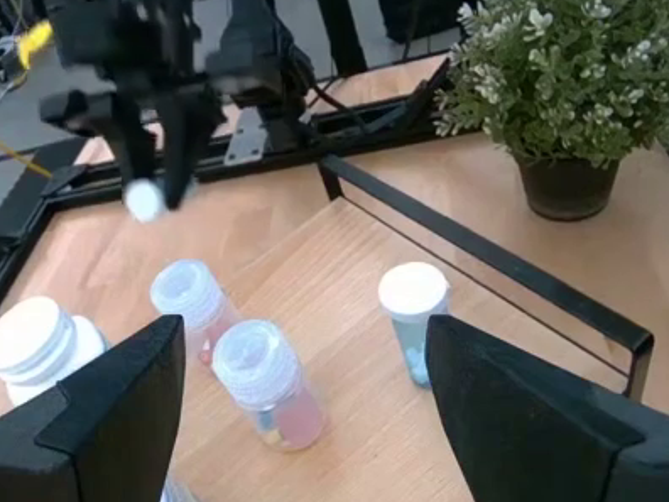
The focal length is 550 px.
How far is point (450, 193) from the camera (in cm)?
53.8
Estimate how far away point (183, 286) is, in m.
0.27
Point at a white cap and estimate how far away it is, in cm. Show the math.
Location: (413, 289)
Opposite edges: (379, 292), (446, 292)
Apparent size = 446 - 379 = 67 px
Actual size ~ 2.6 cm
Distance from the camera = focal length * actual size / apparent size = 550 * 2.6 / 67 = 21.3 cm
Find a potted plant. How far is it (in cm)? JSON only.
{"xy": [588, 54], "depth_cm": 33.4}
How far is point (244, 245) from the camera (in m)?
0.59
